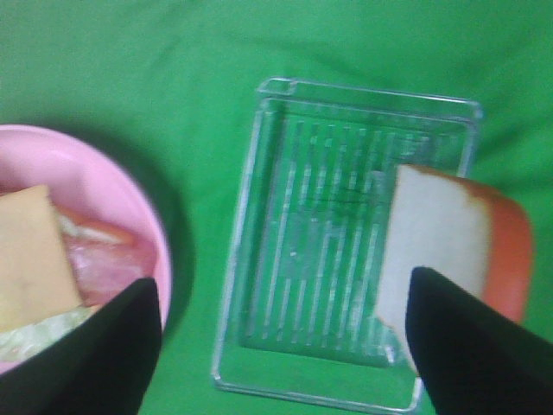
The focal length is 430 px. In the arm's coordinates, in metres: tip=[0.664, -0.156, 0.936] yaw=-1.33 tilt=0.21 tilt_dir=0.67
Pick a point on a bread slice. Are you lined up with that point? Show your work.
Bread slice: at (452, 225)
Where the gripper would land: (293, 188)
Gap right in the image ≈ 0.078 m
Gap up in the image ≈ 0.002 m
Image right, in the arm's axes = (cos(yaw), sin(yaw)) = (cos(-1.33), sin(-1.33)) = (0.238, -0.971)
Image up, in the arm's axes = (-sin(yaw), cos(yaw)) = (0.971, 0.238)
Move = gap right × image right + gap up × image up = 0.078 × (0.238, -0.971) + 0.002 × (0.971, 0.238) = (0.021, -0.075) m
New position = tip + move = (0.664, -0.156) + (0.021, -0.075) = (0.685, -0.231) m
Length of the move = √(0.021² + (-0.075)²) = 0.078 m
Lined up (within 0.02 m)? 0.078 ≥ 0.02, so no
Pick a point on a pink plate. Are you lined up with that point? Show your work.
Pink plate: at (87, 183)
Where the gripper would land: (293, 188)
Gap right in the image ≈ -0.148 m
Gap up in the image ≈ 0.002 m
Image right, in the arm's axes = (cos(yaw), sin(yaw)) = (cos(-1.33), sin(-1.33)) = (0.238, -0.971)
Image up, in the arm's axes = (-sin(yaw), cos(yaw)) = (0.971, 0.238)
Move = gap right × image right + gap up × image up = -0.148 × (0.238, -0.971) + 0.002 × (0.971, 0.238) = (-0.033, 0.144) m
New position = tip + move = (0.664, -0.156) + (-0.033, 0.144) = (0.631, -0.012) m
Length of the move = √((-0.033)² + 0.144²) = 0.148 m
Lined up (within 0.02 m)? 0.148 ≥ 0.02, so no
